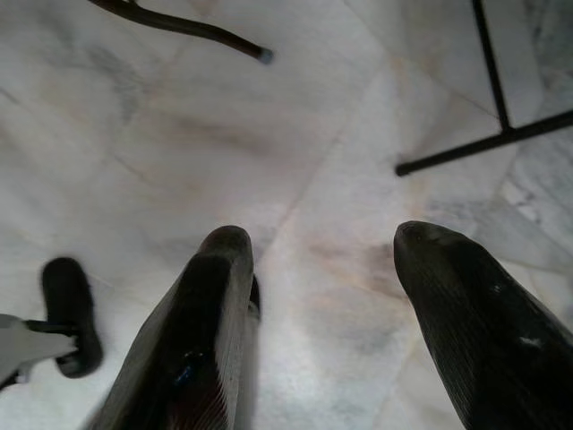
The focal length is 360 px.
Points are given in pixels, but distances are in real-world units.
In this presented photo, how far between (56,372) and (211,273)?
0.69 m

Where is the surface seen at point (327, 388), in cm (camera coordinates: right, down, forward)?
(7.2, 30.9, 63.1)

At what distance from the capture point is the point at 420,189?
67.3 centimetres

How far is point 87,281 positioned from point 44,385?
0.588 feet

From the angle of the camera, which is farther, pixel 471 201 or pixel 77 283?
pixel 471 201

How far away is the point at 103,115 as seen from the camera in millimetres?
632

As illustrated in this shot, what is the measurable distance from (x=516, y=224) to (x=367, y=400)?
0.43 m

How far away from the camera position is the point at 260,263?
0.64 m

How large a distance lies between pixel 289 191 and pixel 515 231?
443mm

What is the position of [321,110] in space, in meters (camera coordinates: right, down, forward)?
(0.066, -0.188, 0.666)

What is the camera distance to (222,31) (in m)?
0.58

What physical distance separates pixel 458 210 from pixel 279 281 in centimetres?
36.2

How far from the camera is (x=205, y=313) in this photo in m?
0.06

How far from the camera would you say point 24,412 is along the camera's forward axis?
587mm

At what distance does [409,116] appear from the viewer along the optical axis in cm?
68.2

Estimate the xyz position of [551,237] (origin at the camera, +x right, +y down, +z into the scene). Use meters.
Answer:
(0.516, 0.049, 0.698)

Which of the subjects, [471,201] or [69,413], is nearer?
[69,413]

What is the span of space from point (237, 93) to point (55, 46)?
33.3 centimetres

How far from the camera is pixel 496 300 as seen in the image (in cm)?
6.2

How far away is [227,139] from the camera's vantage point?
647 millimetres
